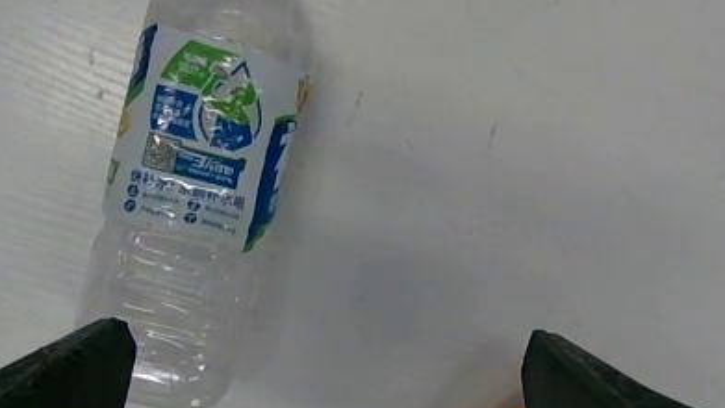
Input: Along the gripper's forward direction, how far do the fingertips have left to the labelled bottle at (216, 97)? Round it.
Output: 12 cm.
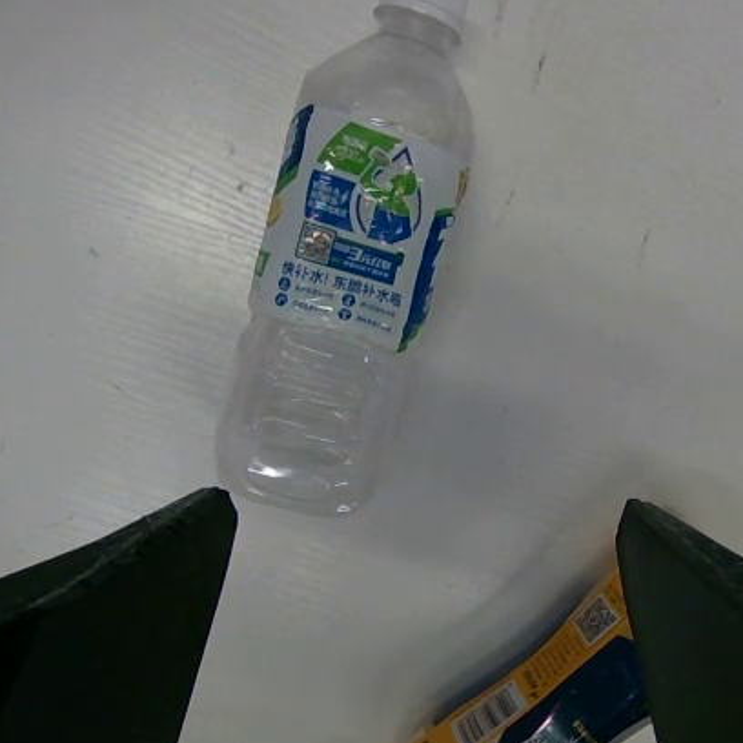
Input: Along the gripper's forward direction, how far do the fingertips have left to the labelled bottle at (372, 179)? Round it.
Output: 13 cm.
